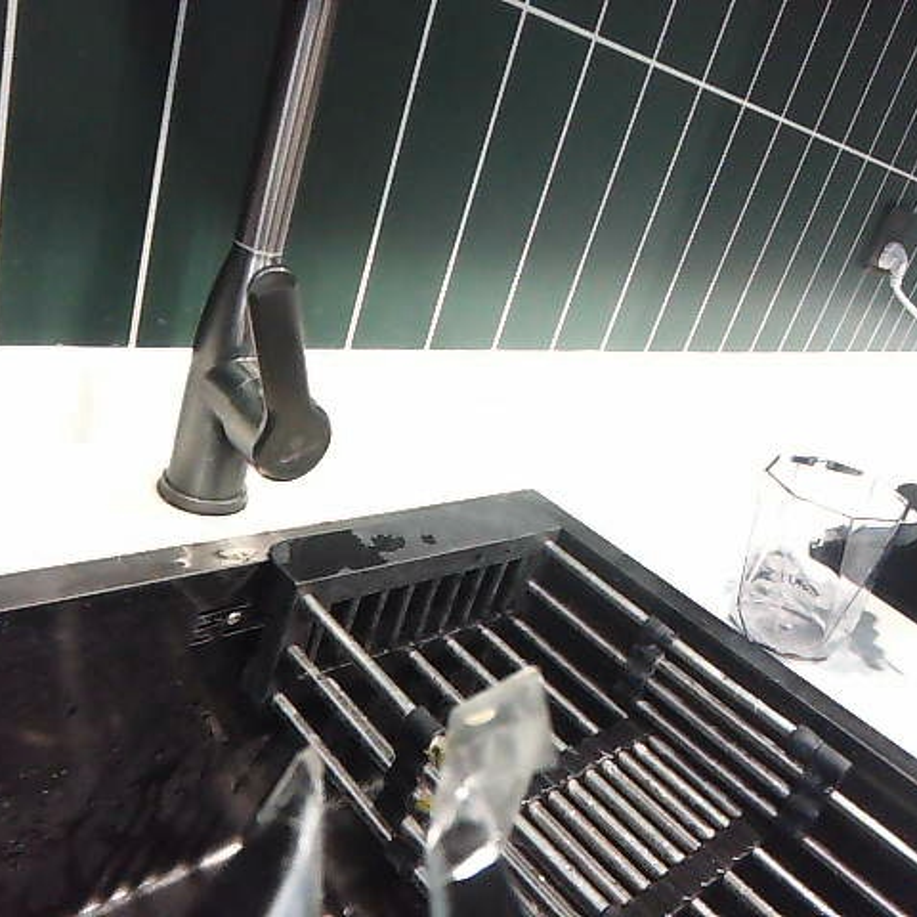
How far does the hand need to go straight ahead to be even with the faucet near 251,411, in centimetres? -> 29.9
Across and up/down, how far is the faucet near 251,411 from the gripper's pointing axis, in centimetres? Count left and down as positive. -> 9.2, 9.7
